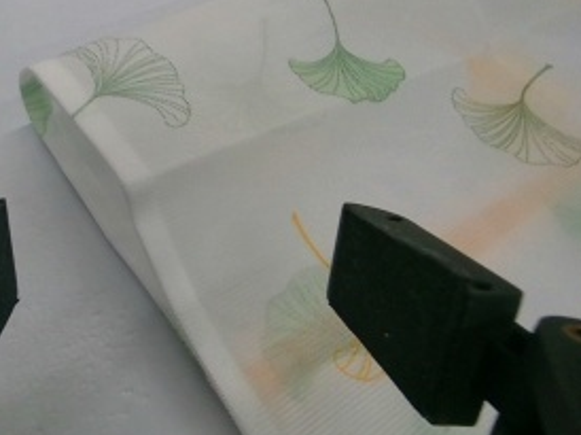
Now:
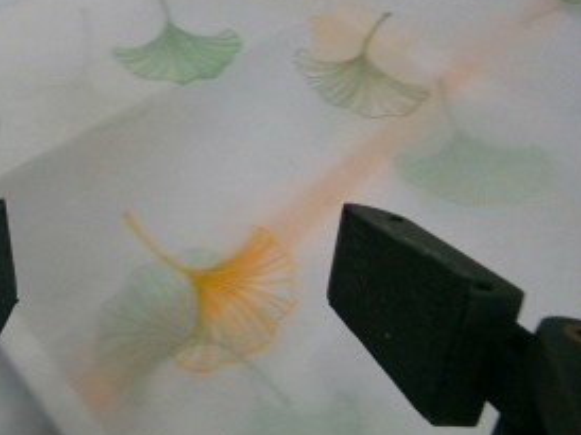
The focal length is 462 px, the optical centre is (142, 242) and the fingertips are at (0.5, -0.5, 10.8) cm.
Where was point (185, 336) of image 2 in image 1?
[346, 342]
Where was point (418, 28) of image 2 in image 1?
out of view
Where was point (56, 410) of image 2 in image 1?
[228, 391]
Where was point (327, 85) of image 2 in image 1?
[484, 126]
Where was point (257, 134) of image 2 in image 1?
[418, 162]
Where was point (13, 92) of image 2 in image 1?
[197, 85]
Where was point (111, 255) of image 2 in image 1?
[279, 253]
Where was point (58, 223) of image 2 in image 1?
[234, 215]
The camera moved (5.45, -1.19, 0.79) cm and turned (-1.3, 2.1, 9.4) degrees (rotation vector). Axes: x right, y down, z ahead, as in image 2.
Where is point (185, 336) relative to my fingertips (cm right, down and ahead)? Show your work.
Same point in image 1: (346, 342)
Lens distortion: small
Corrected for the turn = (346, 342) rotated by (1.3, -2.1, -9.4) degrees = (338, 297)
Disparity in x = 338 − 185 = 153 px
Pixels from centre = 338 − 142 = 196 px
Depth = (focal length × move right − pixels from centre × move ahead) ÷ disparity = (462 × 5.45 − 196 × 0.79) ÷ 153 = (2517.9 − 154.84) ÷ 153 = 2363.06 ÷ 153 = 15.4 cm
Right of the camera = (x − centre x) × depth ÷ focal length = (185 − 142) × 15.4 ÷ 462 = 1.4 cm
Down from the camera = (y − centre y) × depth ÷ focal length = (336 − 242) × 15.4 ÷ 462 = 3.1 cm
Offset = (right, down, depth) − fingertips = (1.4, 3.1, 15.4) − (0.5, -0.5, 10.8) = (0.9, 3.6, 4.6) cm
Between the fingers? no
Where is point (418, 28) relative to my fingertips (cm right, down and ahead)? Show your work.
Same point in image 1: out of view, so can't triangulate
Estimated depth ≈ 21.1 cm
Right of the camera ≈ 12.8 cm
Down from the camera ≈ -9.9 cm
Offset = (right, down, depth) − fingertips = (12.8, -9.9, 21.1) − (0.5, -0.5, 10.8) = (12.3, -9.4, 10.3) cm
Between the fingers? no
